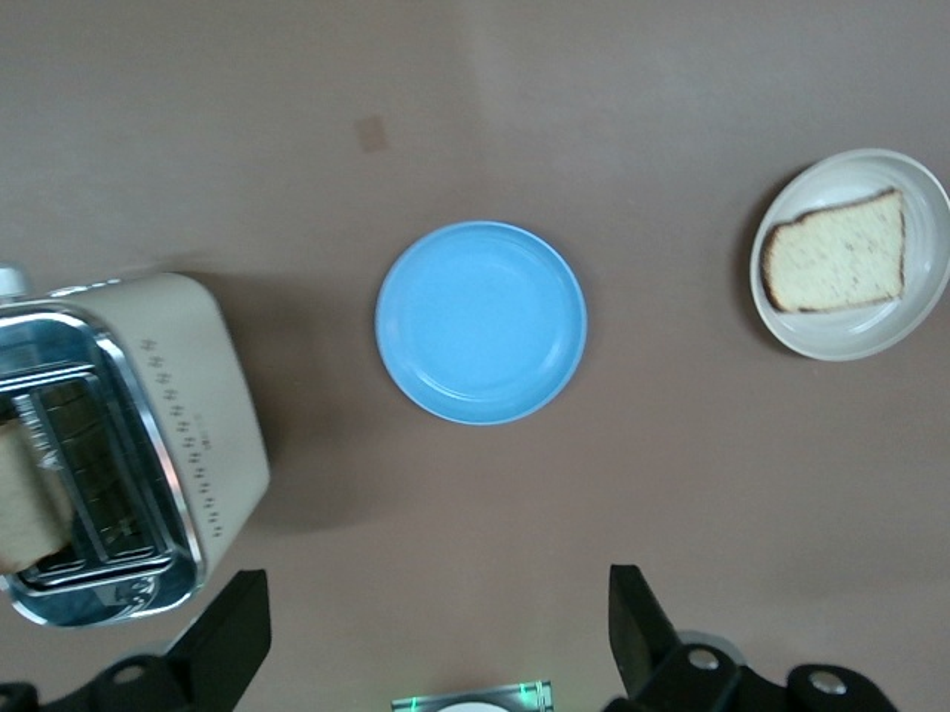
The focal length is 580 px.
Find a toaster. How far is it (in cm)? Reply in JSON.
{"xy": [123, 386], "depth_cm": 39.1}
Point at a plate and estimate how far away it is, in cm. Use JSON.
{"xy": [846, 334], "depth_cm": 57.4}
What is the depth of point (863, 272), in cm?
55.2
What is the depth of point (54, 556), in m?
0.427
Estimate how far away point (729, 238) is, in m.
0.558
